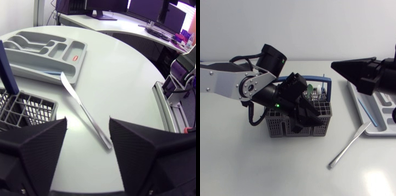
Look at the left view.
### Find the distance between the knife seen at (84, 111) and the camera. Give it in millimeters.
Around 301mm.

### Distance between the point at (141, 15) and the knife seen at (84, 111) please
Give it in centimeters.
Around 162.9cm.

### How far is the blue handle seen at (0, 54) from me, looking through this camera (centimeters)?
Around 9.5cm.

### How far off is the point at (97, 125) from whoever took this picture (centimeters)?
Around 28.7cm.

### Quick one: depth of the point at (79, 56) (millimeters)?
Around 481mm.

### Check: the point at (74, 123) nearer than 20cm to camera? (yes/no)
No.

